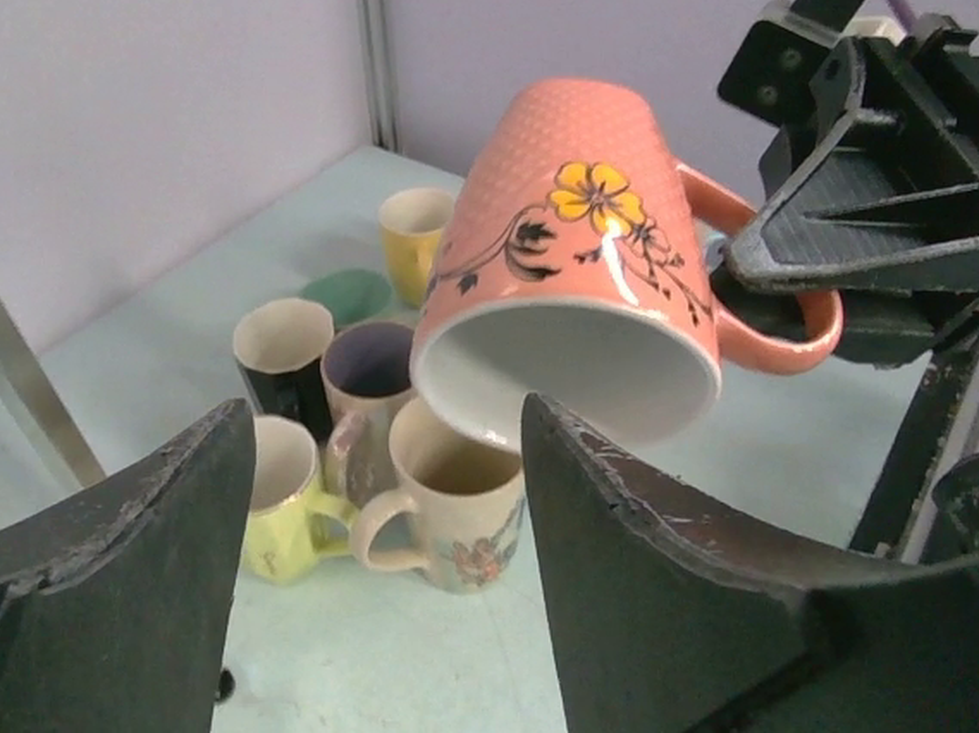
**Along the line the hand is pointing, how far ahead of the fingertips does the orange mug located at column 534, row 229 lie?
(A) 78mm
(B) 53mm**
(B) 53mm

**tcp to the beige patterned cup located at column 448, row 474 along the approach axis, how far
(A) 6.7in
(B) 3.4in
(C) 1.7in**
(A) 6.7in

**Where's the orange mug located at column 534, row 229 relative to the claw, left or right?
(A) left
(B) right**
(B) right

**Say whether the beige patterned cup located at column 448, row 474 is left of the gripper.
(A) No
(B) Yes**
(A) No

